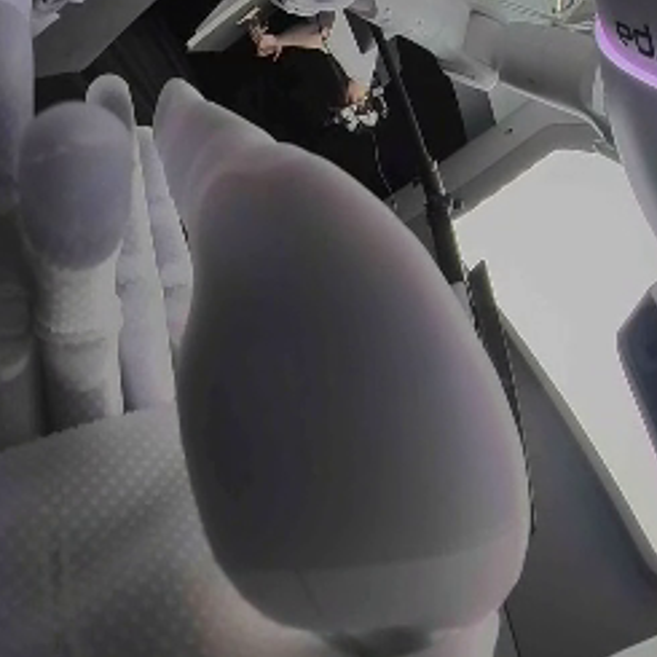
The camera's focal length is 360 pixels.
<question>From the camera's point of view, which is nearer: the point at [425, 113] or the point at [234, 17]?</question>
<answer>point at [234, 17]</answer>
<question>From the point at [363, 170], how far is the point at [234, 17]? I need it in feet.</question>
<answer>6.4</answer>
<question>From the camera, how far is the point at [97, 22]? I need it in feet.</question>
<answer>1.3</answer>
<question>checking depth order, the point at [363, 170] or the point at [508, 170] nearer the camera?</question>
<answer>point at [508, 170]</answer>
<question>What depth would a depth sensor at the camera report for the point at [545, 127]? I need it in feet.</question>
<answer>8.7</answer>
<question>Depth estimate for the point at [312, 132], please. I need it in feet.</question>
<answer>9.6</answer>
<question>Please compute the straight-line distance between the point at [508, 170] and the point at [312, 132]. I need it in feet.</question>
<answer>5.5</answer>
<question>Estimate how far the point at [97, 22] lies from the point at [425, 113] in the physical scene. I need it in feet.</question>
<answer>10.3</answer>
